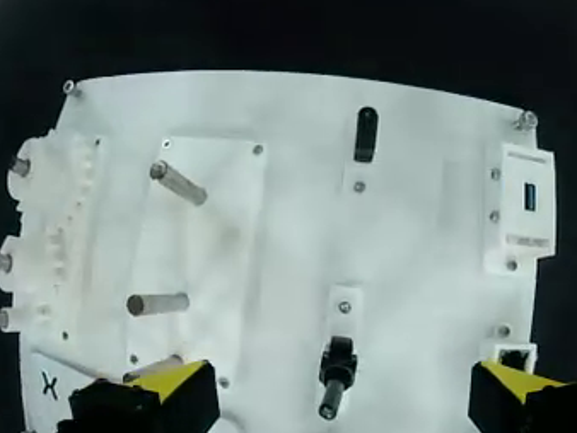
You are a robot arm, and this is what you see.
What is the Euclidean distance between the spot at pixel (379, 326) and the black plug at pixel (332, 374), in cm? Just the number. 4.7
Tell me how far it is between the spot at pixel (299, 304) and the spot at pixel (531, 38). (Unit: cm) Just the number. 21.9
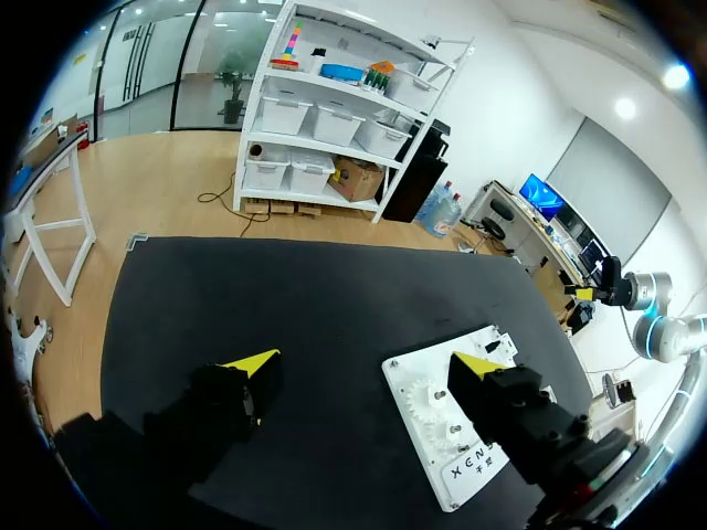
What is the Euclidean distance between the spot at pixel (285, 459) and the spot at pixel (435, 97), in cm? Just the number. 186.3
Tell me how far it is between the spot at pixel (171, 216) and the spot at pixel (555, 209). (Unit: cm) Just the number. 373.2
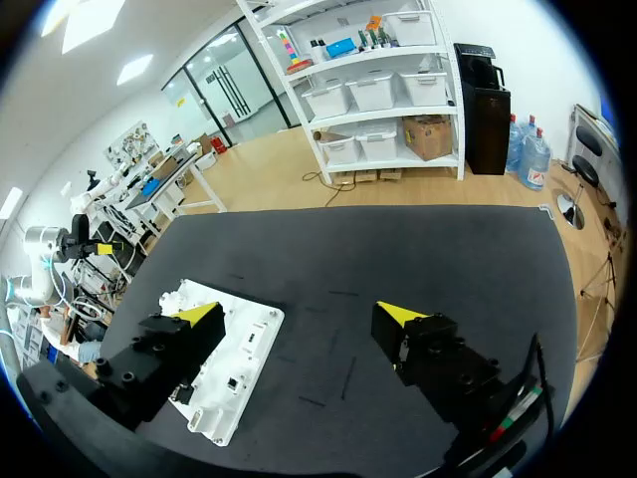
What is the Euclidean distance between the board at pixel (255, 344) and the spot at pixel (388, 369), in cm? Just the number. 17.7
Tell me how far it is between the spot at pixel (232, 357) and the spot at pixel (170, 110). (Unit: cm) Just the number. 471.4
